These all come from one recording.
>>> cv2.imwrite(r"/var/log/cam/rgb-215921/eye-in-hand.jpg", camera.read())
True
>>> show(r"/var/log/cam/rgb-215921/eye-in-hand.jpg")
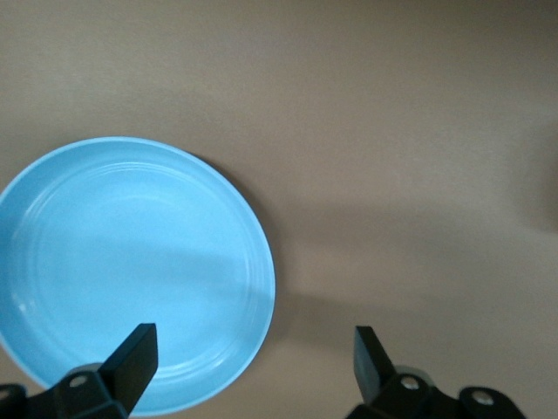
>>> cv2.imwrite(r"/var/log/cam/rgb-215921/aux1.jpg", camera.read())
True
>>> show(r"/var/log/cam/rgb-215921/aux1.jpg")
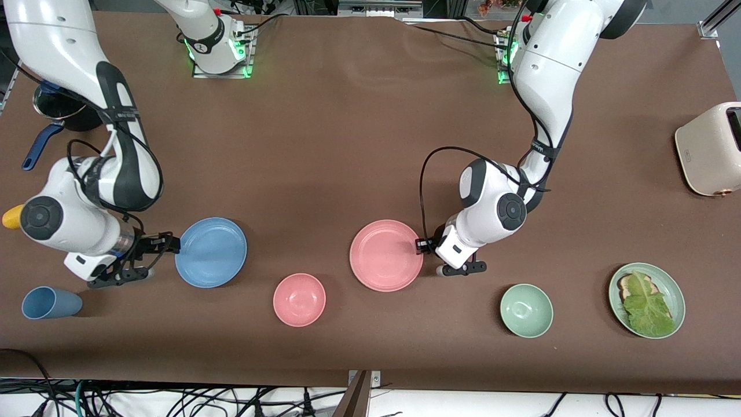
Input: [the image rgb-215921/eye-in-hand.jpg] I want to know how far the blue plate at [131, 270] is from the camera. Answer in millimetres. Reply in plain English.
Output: 247 mm or so.
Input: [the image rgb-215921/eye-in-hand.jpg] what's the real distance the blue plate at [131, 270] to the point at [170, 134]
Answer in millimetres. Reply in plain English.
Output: They're about 103 mm apart.
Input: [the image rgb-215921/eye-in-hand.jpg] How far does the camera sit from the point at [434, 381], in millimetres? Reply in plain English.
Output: I'd say 272 mm.
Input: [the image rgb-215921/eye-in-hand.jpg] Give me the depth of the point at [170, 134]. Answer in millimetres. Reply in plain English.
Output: Roughly 238 mm.
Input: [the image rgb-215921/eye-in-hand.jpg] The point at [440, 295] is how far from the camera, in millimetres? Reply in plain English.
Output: 259 mm.
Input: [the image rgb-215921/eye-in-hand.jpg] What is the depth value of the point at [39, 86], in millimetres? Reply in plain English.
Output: Somewhere near 231 mm.
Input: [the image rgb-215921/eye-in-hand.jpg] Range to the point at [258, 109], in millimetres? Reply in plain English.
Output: 235 mm.
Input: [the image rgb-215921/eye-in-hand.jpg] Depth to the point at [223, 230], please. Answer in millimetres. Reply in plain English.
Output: Somewhere near 241 mm.
